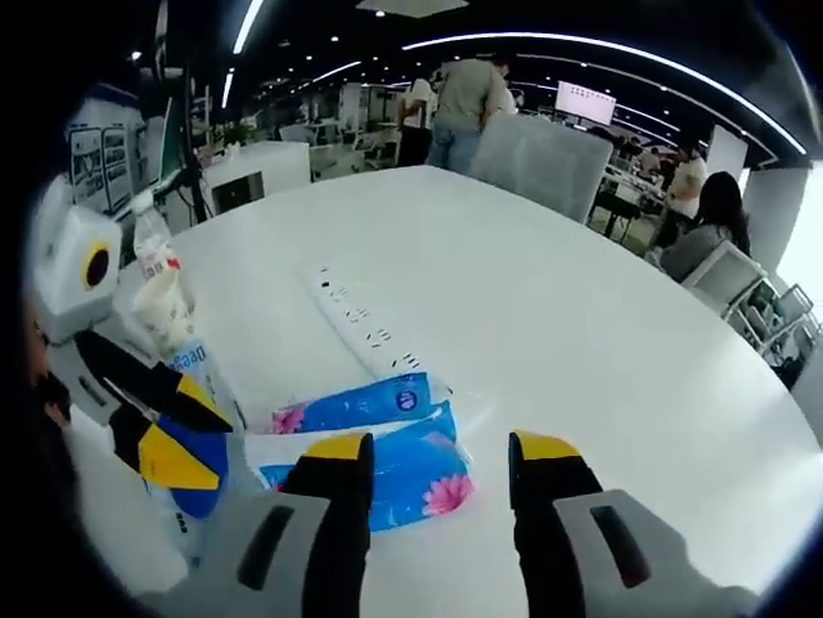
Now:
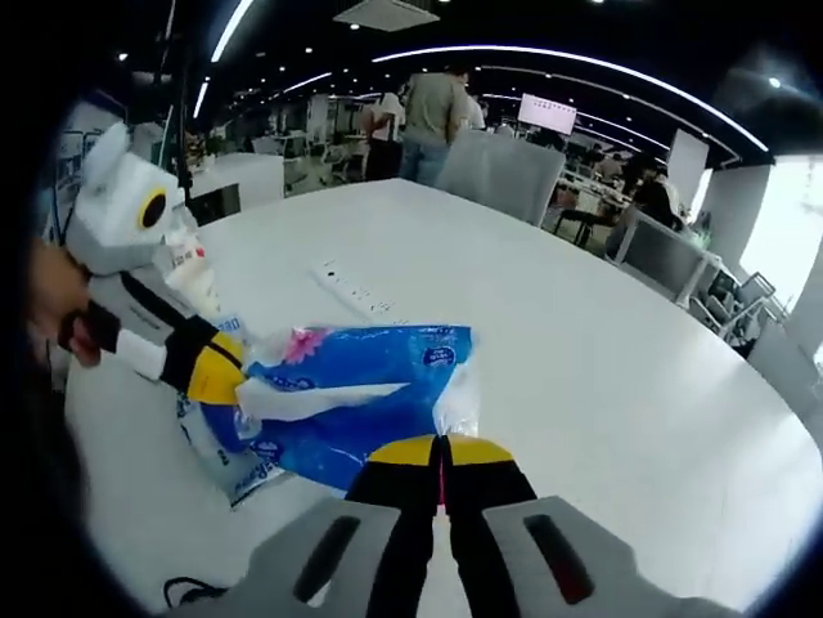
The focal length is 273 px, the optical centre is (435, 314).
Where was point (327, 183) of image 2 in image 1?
[358, 170]
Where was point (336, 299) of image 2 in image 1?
[327, 319]
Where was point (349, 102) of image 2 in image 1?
[381, 90]
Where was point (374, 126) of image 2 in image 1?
[406, 113]
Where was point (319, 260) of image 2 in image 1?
[317, 264]
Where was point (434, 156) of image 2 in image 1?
[466, 143]
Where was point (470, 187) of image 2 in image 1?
[506, 175]
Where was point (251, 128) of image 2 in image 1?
[282, 116]
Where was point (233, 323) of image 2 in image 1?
[198, 353]
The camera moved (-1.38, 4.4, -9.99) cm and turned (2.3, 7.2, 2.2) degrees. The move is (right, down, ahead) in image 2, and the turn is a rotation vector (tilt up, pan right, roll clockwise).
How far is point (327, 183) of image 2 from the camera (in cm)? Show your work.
Match in image 1: (358, 170)
Lens distortion: too large to triangulate
Depth by eye ~ 364.9 cm
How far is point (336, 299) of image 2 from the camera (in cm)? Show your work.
Match in image 1: (327, 319)
Lens distortion: small
Without the rotation = (327, 319) rotated by (-2.3, -7.2, -2.2) degrees = (285, 336)
Disparity in x = 285 - 336 = -51 px
Pixels from centre = 285 - 435 = -150 px
Depth = (focal length * move right - pixels from centre * move ahead) / disparity = (273 * (-1.38) - (-150) * (-9.99)) / (-51) = (-376.74 - 1498.5) / (-51) = -1875.24 / (-51) = 36.8 cm
